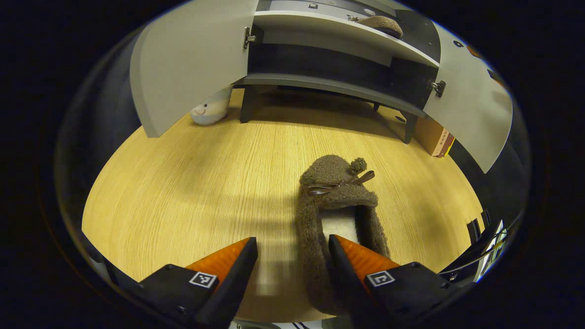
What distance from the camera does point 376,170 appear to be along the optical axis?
10.90 inches

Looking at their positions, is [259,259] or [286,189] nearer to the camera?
[259,259]

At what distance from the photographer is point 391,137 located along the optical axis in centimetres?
38.9

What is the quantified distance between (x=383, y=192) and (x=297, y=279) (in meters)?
0.209

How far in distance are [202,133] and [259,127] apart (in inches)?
5.29

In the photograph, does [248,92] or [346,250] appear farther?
[248,92]

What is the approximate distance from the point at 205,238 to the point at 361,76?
665 millimetres

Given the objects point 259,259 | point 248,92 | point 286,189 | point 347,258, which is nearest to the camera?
point 347,258

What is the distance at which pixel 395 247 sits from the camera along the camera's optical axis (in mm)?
161

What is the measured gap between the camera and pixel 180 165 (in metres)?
0.234

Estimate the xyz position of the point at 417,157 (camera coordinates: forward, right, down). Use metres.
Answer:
(0.338, 0.350, -0.027)

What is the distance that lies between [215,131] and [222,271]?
0.323 m

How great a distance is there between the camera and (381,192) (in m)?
0.238

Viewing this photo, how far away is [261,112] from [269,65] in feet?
0.654

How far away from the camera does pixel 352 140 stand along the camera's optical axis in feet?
1.124

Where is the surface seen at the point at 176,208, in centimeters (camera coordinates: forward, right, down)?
(17.3, -16.6, 7.0)

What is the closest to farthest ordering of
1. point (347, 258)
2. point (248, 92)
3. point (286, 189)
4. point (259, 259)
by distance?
point (347, 258) → point (259, 259) → point (286, 189) → point (248, 92)

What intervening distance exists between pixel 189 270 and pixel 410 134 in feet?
1.750

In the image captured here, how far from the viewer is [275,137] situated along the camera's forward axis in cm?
31.8

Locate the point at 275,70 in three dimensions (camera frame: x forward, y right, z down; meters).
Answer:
(0.335, -0.043, -0.274)

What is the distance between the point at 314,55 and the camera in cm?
41.4

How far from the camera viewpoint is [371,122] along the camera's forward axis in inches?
17.27

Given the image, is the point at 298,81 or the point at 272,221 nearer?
the point at 272,221
